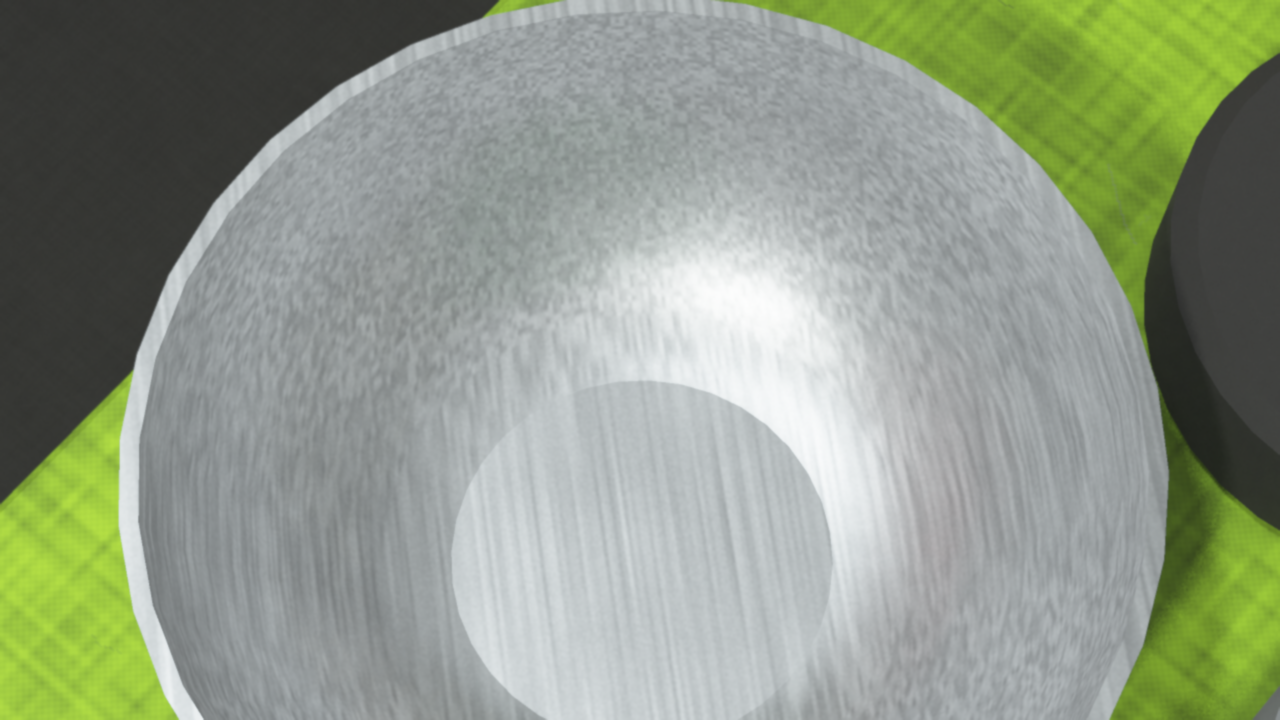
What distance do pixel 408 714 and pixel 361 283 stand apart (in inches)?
2.94

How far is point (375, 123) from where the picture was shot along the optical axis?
471mm

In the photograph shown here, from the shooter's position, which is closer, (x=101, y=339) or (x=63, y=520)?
(x=63, y=520)

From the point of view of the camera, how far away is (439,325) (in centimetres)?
49.5

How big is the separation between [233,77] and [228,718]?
0.965m

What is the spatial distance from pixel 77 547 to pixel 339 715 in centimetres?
6.3

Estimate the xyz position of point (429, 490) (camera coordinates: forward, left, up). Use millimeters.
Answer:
(492, 37, -23)

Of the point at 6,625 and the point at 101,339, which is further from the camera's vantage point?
the point at 101,339

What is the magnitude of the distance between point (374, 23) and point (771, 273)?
2.994ft

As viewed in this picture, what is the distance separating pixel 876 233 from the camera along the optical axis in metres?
0.488

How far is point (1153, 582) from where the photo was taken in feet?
1.421

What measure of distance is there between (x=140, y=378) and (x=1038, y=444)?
0.149 metres

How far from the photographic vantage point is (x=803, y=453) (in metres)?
0.496

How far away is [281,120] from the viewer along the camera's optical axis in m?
1.365

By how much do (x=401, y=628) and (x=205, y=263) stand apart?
0.074 metres

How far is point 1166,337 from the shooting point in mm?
489

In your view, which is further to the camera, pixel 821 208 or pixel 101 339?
pixel 101 339

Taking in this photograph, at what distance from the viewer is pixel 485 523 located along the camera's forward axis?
0.491 metres

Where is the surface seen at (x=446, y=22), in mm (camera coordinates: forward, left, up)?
(1385, 96, 167)

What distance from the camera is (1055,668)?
1.473 feet

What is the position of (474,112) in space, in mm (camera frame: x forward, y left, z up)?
(480, 28, 42)
